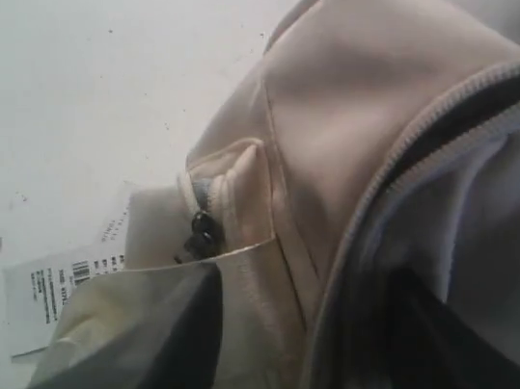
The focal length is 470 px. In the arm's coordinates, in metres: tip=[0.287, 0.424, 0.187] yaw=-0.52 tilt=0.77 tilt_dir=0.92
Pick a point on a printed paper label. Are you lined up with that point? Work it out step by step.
Printed paper label: at (58, 284)
Spot straight below the gripper: (262, 347)
Offset right in the picture ≈ -0.115 m
Offset up in the picture ≈ 0.031 m
Picture right, in the arm's axes = (cos(yaw), sin(yaw)) = (cos(-0.52), sin(-0.52)) = (0.868, -0.497)
Picture up, in the arm's axes = (-sin(yaw), cos(yaw)) = (0.497, 0.868)
Move = offset right × picture right + offset up × picture up = -0.115 × (0.868, -0.497) + 0.031 × (0.497, 0.868) = (-0.084, 0.084) m
New position = tip + move = (0.287, 0.424) + (-0.084, 0.084) = (0.203, 0.508) m
Distance to move = √((-0.084)² + 0.084²) = 0.119 m
Lined up (within 0.02 m)? 0.119 ≥ 0.02, so no
